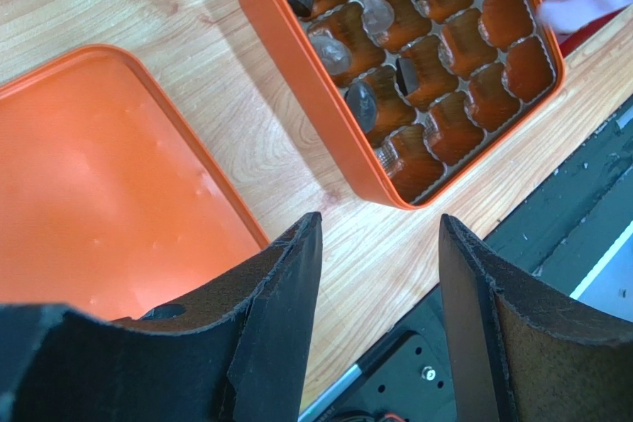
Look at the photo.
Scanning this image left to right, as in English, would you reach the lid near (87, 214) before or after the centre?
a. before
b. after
a
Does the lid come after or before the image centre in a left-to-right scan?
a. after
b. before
b
